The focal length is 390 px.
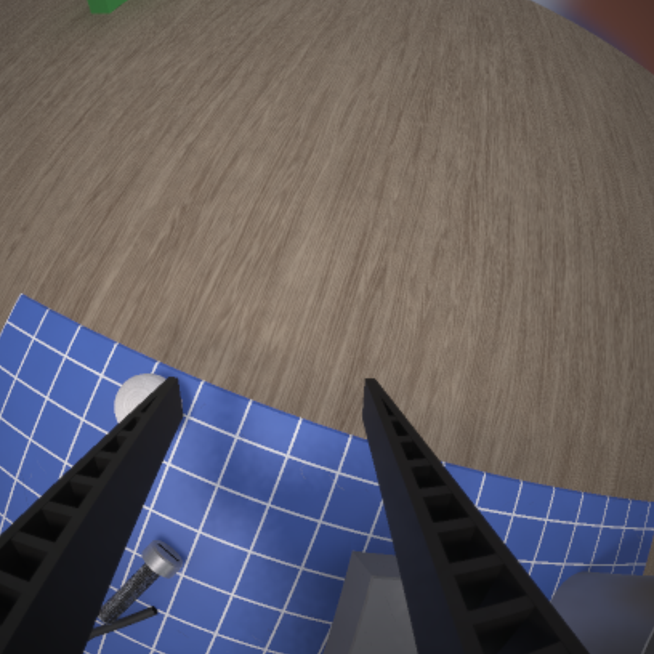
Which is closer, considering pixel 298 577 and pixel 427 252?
pixel 298 577

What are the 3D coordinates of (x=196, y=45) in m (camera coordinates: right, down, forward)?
(-0.682, -1.505, 1.610)

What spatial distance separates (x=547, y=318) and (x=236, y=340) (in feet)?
3.807

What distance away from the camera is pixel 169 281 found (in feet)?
3.975

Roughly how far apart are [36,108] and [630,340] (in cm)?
313.1

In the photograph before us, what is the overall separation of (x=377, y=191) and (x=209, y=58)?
45.96 inches

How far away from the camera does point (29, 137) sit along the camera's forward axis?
1.319 meters

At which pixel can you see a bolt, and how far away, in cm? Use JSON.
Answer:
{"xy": [156, 565], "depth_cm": 17.2}

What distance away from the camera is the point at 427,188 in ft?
4.800

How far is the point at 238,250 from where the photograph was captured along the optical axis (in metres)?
1.276

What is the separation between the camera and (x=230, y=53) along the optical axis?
1.607 m

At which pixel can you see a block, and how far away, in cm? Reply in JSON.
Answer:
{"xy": [369, 653], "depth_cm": 14.8}

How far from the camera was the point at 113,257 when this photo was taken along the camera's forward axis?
1208 mm

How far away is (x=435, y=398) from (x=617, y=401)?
0.878 m

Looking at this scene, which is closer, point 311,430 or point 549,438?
point 311,430

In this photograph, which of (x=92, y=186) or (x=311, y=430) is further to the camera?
(x=92, y=186)

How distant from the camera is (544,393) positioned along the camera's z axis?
1.265 m

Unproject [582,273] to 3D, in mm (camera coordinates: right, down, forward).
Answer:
(1136, -205, 1454)

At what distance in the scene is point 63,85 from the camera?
144.0 cm
